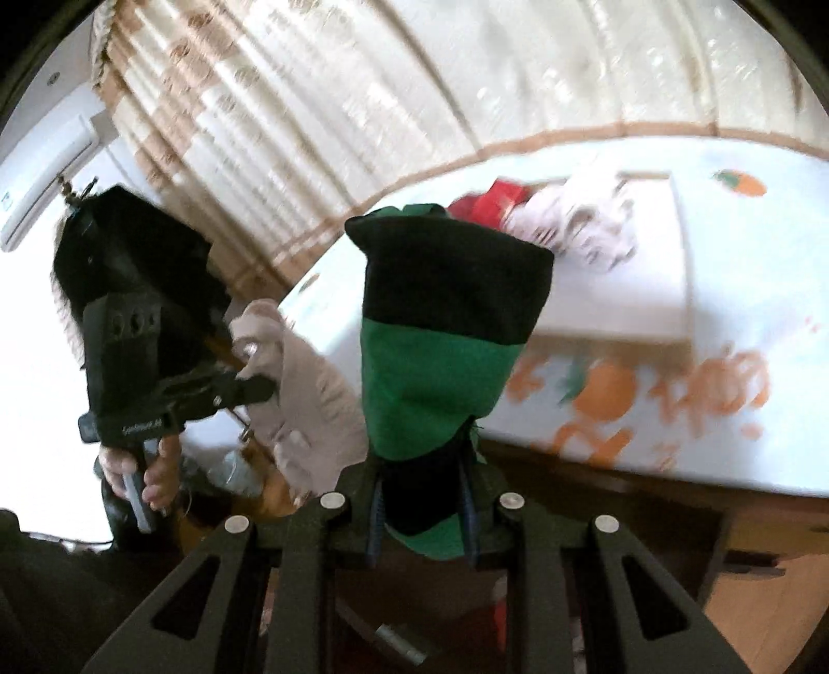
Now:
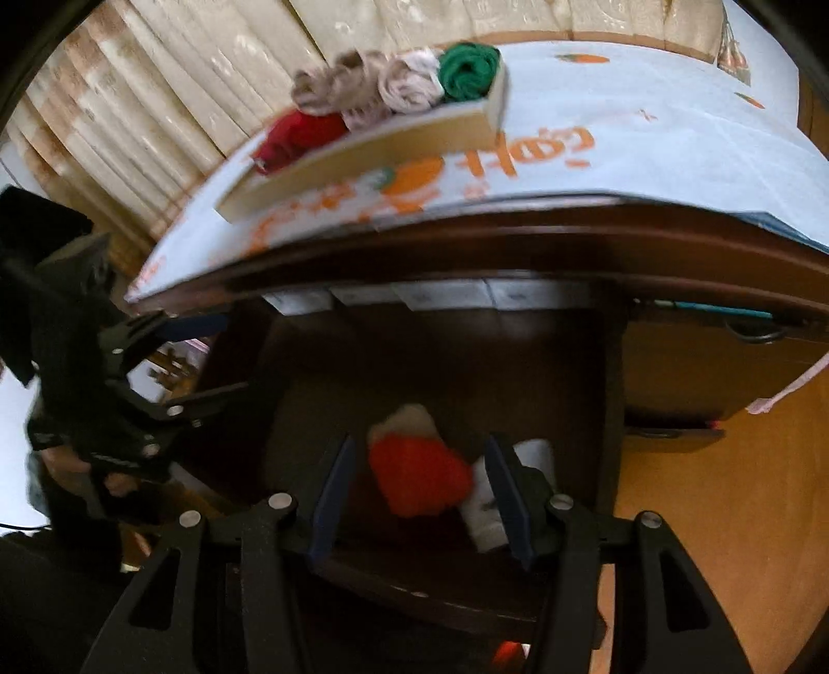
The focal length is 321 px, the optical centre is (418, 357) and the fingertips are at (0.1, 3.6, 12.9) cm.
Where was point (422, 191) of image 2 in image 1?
[615, 425]
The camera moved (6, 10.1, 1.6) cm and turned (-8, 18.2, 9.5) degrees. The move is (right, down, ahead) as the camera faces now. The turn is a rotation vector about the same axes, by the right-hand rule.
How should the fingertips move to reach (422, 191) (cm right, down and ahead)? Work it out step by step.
Same point in image 1: (615, 425)
Lens distortion: too large to triangulate
Depth by eye ≈ 17.4 cm
Right of the camera ≈ 0.2 cm
Down from the camera ≈ -10.0 cm
Offset = (right, down, depth) - fingertips = (0.2, -10.0, 17.4) - (0.1, 3.6, 12.9) = (0.1, -13.6, 4.5) cm
Between the fingers? no
